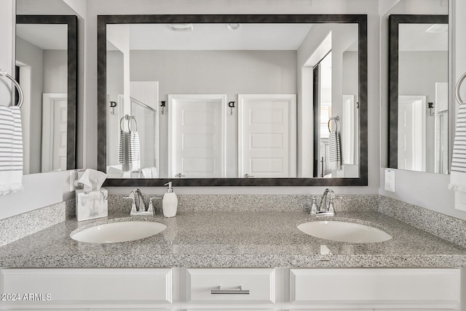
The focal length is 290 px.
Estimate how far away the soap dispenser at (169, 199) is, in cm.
159.7
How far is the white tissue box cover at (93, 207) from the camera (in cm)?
156.7
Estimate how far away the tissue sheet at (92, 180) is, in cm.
160.7
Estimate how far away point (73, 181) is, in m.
1.666
